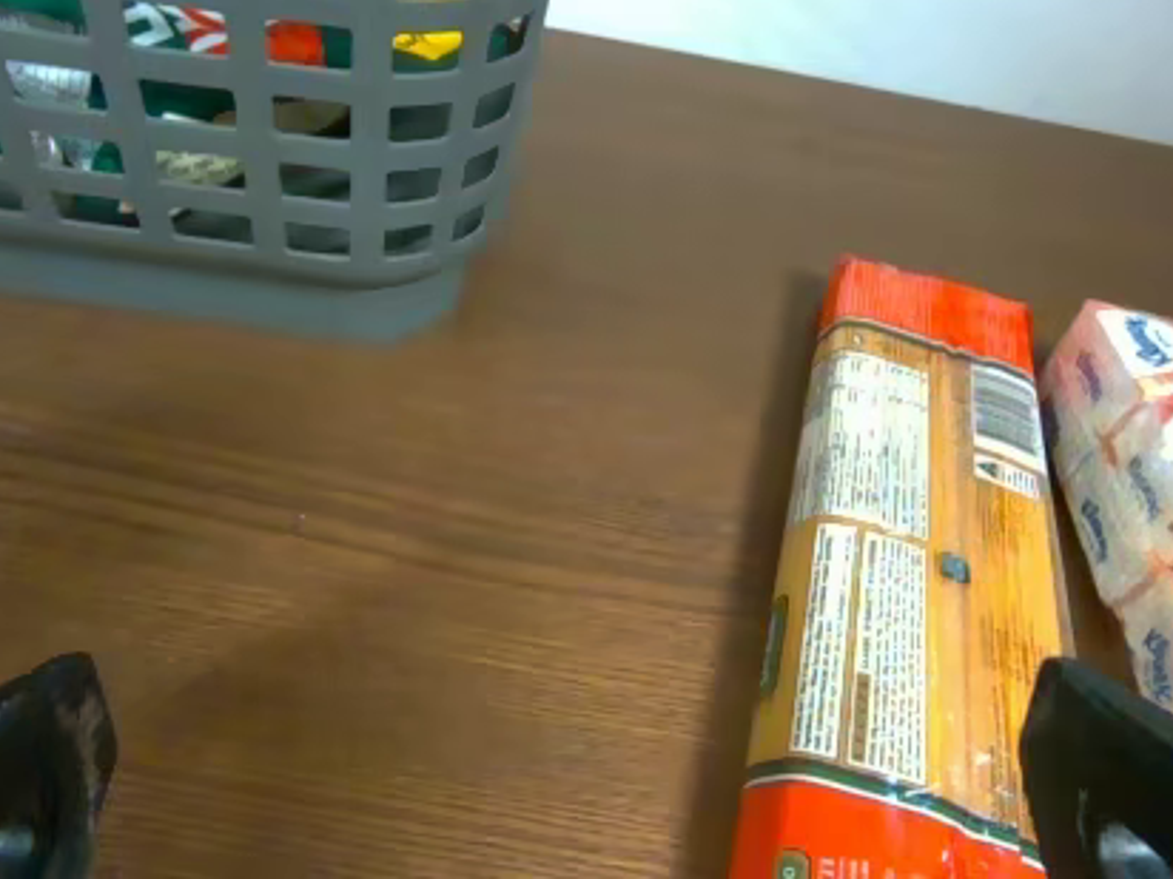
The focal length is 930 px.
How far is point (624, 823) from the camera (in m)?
0.229
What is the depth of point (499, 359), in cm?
34.8
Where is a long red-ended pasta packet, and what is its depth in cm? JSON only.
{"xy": [915, 624], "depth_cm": 24.9}
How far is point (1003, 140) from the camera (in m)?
0.566
